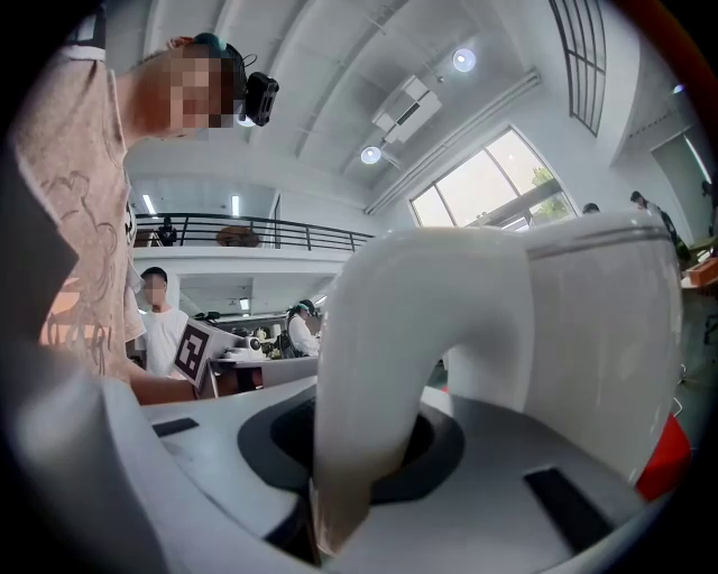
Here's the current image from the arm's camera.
(1) Which sits closer to the camera, the spot at [375, 182] or the spot at [436, 203], in this frame?
Solution: The spot at [436, 203].
(2) Which sits closer to the camera, the spot at [413, 211] or the spot at [306, 266], in this frame?
Solution: The spot at [306, 266].
(3) Which sits closer to the camera, the spot at [408, 313] or the spot at [239, 161], in this frame?
Solution: The spot at [408, 313].
(4) Please verify whether the lens is less than 4.5 m from the spot at [427, 150]. (Y/N)
Solution: Y.
(5) From the spot at [413, 211], how far is the spot at [408, 313] in metres?
Solution: 4.42 m.
(6) Judging from the image, how far is the spot at [239, 161] from the spot at [427, 150] in metres?
Solution: 4.21 m.
